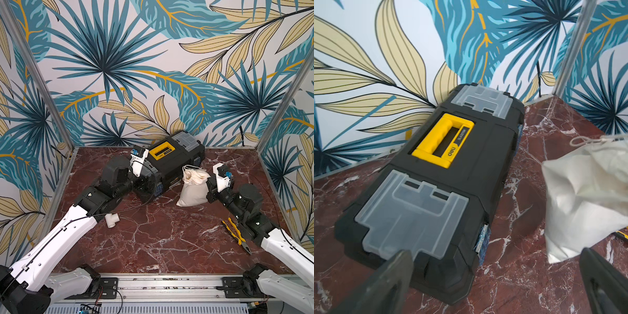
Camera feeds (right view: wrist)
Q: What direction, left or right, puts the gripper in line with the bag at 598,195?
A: Confirmed: right.
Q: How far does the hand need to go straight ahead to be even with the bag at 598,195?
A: 3.6 inches forward.
